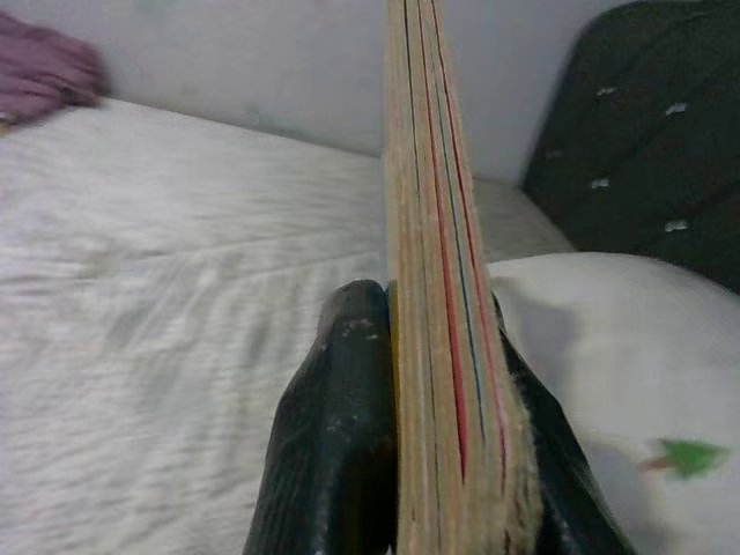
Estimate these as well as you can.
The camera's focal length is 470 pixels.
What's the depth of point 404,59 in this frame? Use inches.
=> 4 in
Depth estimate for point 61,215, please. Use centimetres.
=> 72 cm
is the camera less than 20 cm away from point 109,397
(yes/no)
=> No
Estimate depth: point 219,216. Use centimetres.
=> 83 cm
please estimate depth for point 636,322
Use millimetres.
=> 525 mm
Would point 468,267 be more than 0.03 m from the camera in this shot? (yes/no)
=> Yes
